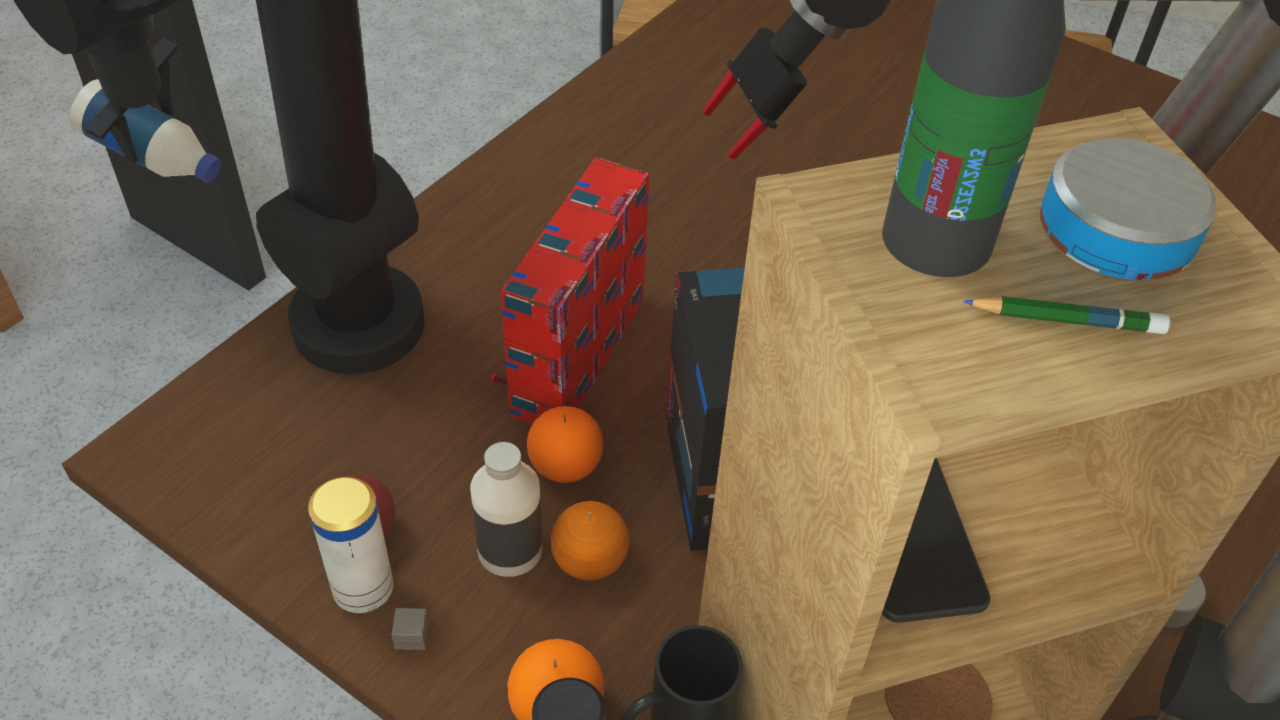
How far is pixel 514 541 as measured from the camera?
1069 millimetres

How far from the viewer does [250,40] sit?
9.921 feet

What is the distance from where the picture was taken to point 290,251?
1.17 metres

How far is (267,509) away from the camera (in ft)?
3.77

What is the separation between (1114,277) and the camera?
65.4 centimetres

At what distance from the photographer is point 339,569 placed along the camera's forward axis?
102.4 centimetres

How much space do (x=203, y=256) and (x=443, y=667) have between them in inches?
65.43

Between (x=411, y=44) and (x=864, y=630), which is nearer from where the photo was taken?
(x=864, y=630)

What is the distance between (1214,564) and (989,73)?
0.76m

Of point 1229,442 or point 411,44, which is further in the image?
point 411,44

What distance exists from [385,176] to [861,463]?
26.81 inches

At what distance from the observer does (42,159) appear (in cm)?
270.1

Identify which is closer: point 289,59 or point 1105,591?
point 1105,591

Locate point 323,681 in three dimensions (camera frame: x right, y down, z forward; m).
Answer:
(-0.485, 0.492, 1.901)

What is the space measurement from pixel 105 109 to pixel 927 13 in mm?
1088

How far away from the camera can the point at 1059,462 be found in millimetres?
887

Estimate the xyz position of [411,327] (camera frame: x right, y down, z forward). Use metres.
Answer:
(-0.233, -0.033, 1.265)
